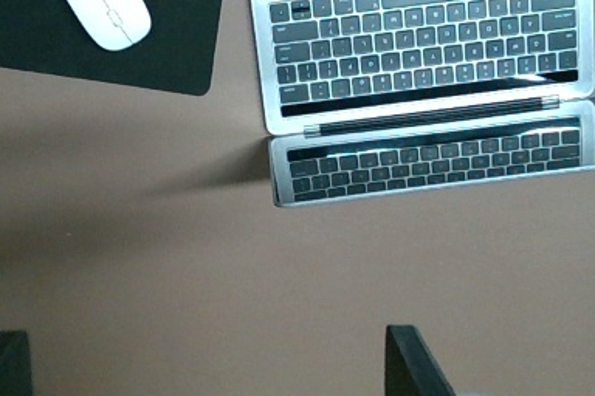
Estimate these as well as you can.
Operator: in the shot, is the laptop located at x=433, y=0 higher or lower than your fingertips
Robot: The laptop located at x=433, y=0 is higher in the shot.
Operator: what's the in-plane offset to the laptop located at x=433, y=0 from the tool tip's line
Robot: 17.1 cm to the right and 13.1 cm up, roughly.
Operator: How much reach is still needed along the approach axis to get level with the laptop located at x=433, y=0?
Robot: 37.8 cm from the fingertips.
